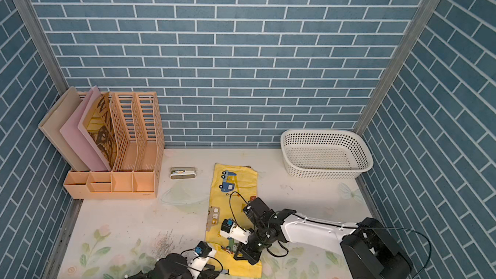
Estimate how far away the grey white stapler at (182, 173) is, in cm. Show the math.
Real size ~ 11.3 cm
Opposite edges: (169, 173), (196, 173)
Apparent size = 196 - 169 = 27 px
Focal length ~ 270 px
Distance from the camera = focal length * real size / apparent size = 270 * 11.3 / 27 = 113.0 cm
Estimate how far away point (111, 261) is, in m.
0.902
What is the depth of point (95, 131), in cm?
96.9
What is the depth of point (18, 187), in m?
0.786
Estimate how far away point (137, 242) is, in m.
0.940
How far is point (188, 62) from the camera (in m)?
0.955
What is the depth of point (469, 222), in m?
0.694
